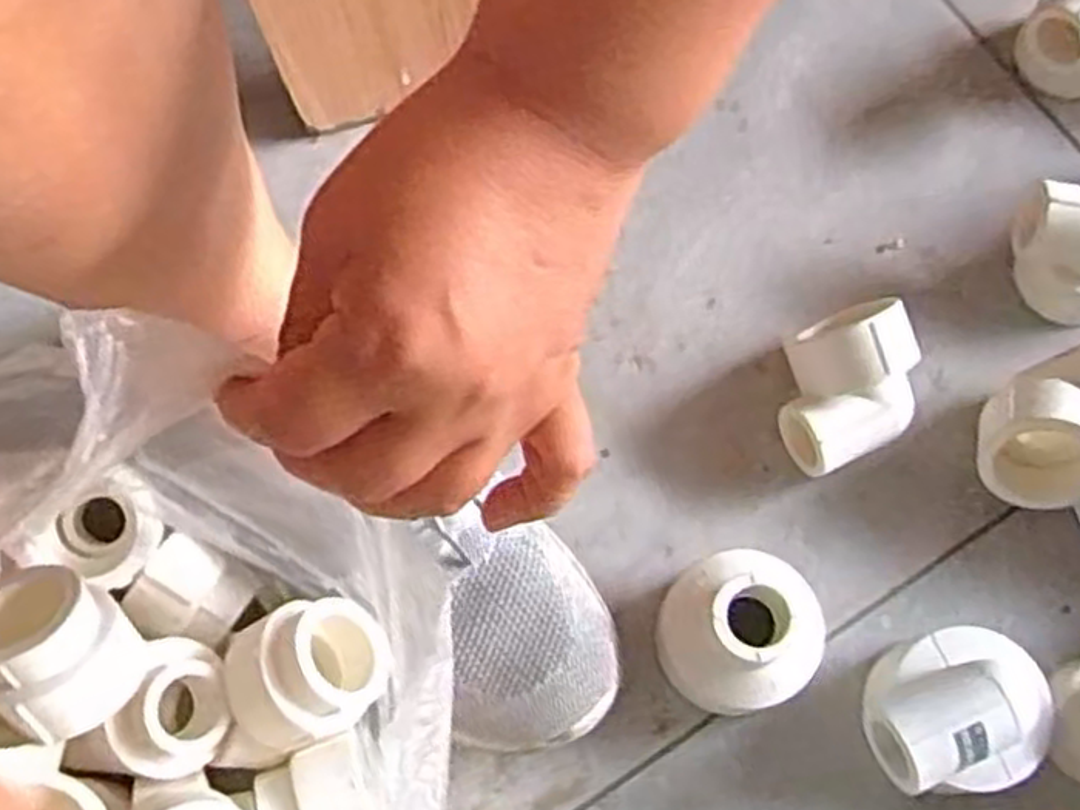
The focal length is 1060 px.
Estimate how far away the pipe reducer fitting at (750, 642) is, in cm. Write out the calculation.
Endpoints: (654, 631), (826, 631)
True span ~ 6.8 cm
Apparent span = 826 - 654 = 172 px
Depth = focal length * true span / apparent span = 1060 * 6.8 / 172 = 41.9 cm
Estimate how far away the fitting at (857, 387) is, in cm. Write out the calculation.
Endpoints: (846, 309), (846, 466)
True span ~ 6.7 cm
Apparent span = 466 - 309 = 157 px
Depth = focal length * true span / apparent span = 1060 * 6.7 / 157 = 45.2 cm
